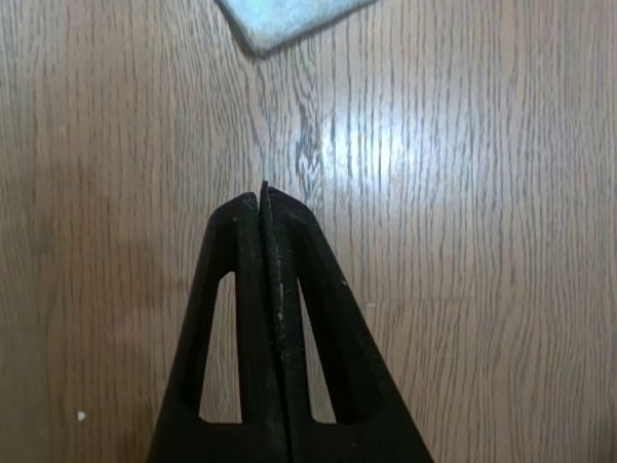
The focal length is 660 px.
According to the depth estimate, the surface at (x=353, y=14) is 566 mm from the camera.
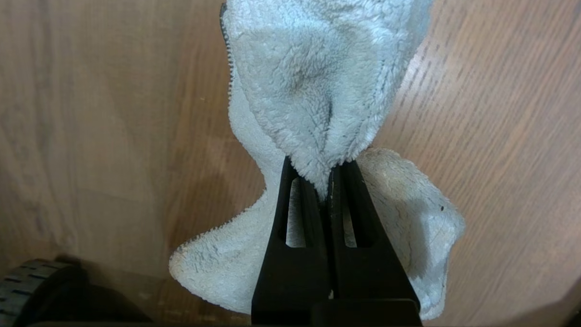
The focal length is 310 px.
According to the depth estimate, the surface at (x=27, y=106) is 396 mm from the camera.
